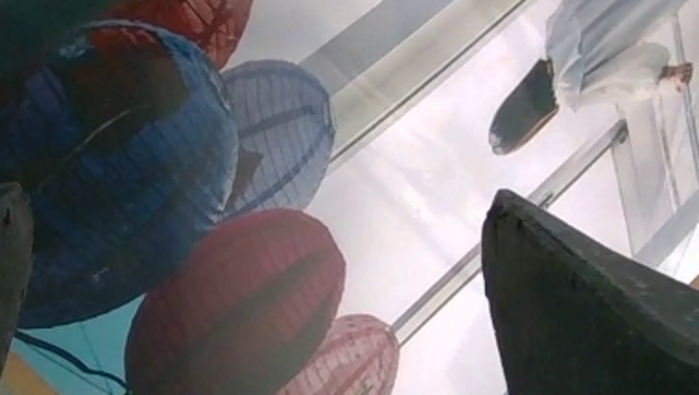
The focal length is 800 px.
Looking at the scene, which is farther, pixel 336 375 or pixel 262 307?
pixel 336 375

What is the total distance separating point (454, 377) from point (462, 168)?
8.1 cm

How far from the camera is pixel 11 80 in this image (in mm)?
136

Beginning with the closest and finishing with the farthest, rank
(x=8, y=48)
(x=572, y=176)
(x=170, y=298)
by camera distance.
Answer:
(x=8, y=48) < (x=170, y=298) < (x=572, y=176)

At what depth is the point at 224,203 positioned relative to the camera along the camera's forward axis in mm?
180

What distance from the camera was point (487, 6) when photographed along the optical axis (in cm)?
20.5

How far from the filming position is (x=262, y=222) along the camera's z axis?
19.1cm

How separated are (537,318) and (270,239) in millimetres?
88

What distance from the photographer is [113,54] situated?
0.146m

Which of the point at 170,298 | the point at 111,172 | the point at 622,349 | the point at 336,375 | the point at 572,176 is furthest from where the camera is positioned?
the point at 572,176

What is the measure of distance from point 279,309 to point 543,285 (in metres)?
0.103

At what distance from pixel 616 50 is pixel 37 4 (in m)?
0.183

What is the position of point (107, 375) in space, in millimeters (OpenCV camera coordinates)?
(-55, 40, 183)

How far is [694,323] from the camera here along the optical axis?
3.51 inches

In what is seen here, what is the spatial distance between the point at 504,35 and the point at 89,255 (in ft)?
0.400

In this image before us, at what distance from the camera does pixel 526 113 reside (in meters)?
0.237

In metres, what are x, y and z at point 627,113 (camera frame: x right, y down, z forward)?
(0.093, -0.029, 0.272)

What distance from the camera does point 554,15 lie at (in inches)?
8.84

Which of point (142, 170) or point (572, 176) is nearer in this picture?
point (142, 170)

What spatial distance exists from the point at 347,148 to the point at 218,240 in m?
0.039

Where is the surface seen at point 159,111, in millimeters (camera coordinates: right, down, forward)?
(-39, -17, 158)

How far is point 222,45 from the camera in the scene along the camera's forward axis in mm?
160

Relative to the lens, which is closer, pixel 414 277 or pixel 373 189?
pixel 373 189
